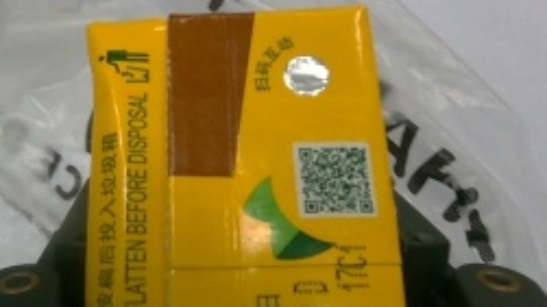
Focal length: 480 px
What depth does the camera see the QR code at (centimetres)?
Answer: 7.5
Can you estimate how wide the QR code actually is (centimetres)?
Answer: 1.1
